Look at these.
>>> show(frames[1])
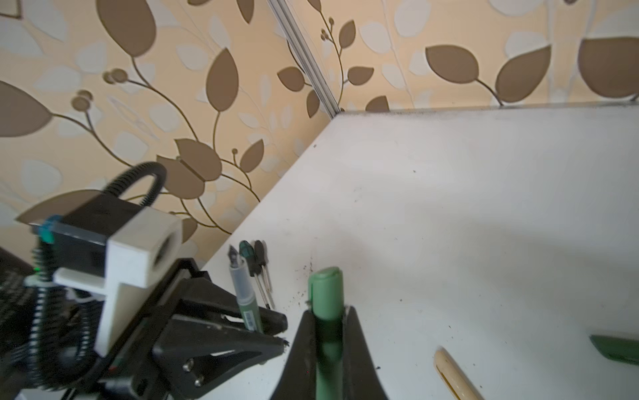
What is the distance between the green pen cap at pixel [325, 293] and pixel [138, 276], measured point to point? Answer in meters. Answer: 0.103 metres
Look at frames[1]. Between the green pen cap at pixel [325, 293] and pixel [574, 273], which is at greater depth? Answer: pixel [574, 273]
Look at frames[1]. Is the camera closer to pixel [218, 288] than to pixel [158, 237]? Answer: no
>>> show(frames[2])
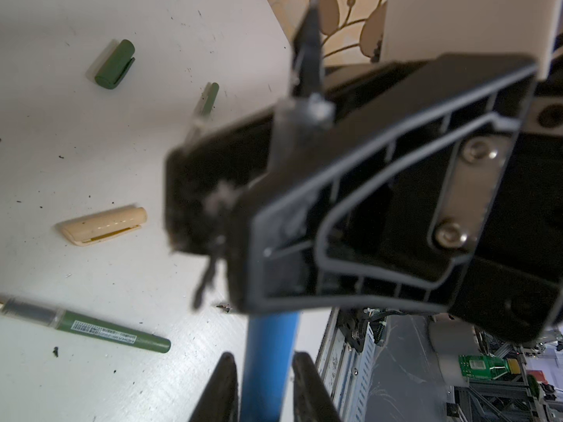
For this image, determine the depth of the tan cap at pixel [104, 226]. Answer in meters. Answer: 0.192 metres
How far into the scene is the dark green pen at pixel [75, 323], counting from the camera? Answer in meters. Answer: 0.163 metres
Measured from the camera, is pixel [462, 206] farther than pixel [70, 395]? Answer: no
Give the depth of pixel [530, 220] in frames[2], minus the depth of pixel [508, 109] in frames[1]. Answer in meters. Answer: -0.338 metres
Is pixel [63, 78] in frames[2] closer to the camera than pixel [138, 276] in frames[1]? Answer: no
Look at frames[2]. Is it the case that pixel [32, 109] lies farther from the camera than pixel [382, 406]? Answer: no
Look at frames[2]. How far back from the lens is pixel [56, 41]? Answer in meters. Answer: 0.212 metres
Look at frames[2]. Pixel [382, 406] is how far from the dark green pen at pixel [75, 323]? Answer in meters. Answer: 0.474 metres
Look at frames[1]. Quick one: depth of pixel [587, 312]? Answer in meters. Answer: 0.214 metres
